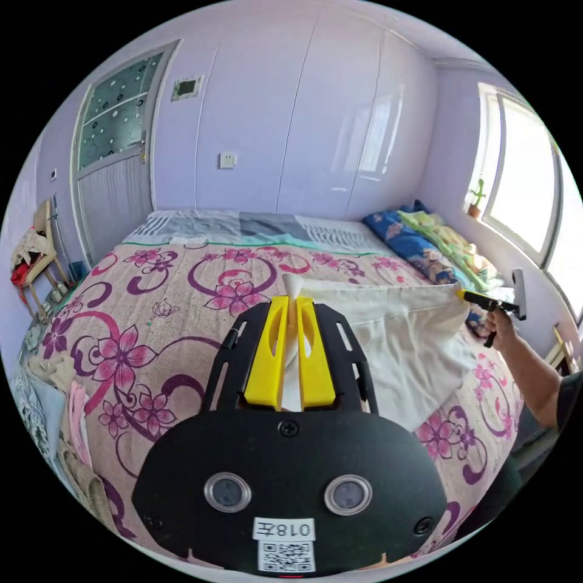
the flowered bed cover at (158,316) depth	314 millimetres
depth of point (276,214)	1032 millimetres
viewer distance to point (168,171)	769 millimetres
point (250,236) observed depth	729 millimetres
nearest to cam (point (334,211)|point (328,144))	point (328,144)
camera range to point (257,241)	694 millimetres
